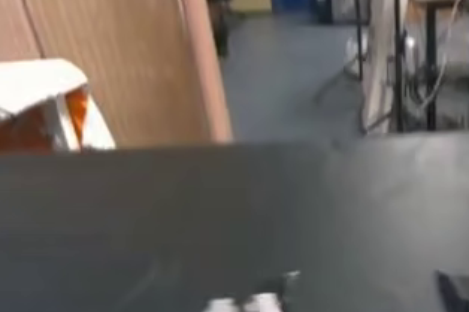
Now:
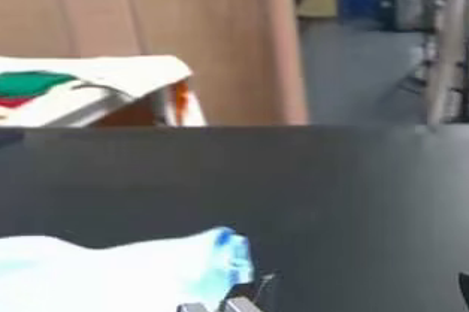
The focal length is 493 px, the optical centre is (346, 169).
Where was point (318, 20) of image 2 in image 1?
[253, 14]
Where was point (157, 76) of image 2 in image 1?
[42, 86]
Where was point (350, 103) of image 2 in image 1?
[285, 101]
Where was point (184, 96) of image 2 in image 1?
[84, 106]
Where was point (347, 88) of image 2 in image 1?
[282, 86]
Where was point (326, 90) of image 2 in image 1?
[260, 88]
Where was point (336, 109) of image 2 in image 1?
[271, 108]
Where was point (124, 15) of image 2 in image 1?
[18, 16]
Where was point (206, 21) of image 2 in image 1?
[115, 21]
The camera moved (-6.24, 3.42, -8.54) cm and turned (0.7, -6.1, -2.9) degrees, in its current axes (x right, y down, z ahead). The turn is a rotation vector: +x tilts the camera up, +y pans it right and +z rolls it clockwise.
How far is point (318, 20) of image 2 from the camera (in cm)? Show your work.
Match in image 1: (253, 14)
Lens distortion: small
Corrected for the turn = (253, 14) rotated by (-0.7, 6.1, 2.9) degrees = (314, 20)
Shift in x = 314 - 318 = -4 px, too small to triangulate
Estimated depth ≈ 669.1 cm
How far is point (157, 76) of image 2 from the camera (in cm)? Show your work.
Match in image 1: (42, 86)
Lens distortion: small
Corrected for the turn = (42, 86) rotated by (-0.7, 6.1, 2.9) degrees = (115, 84)
Shift in x = 115 - 157 = -42 px
Pixels from centre = 115 - 346 = -231 px
Depth = (focal length × move right - pixels from centre × move ahead) / shift = (493 × (-6.24) - (-231) × (-8.54)) / (-42) = (-3076.32 - 1972.74) / (-42) = -5049.06 / (-42) = 120.2 cm
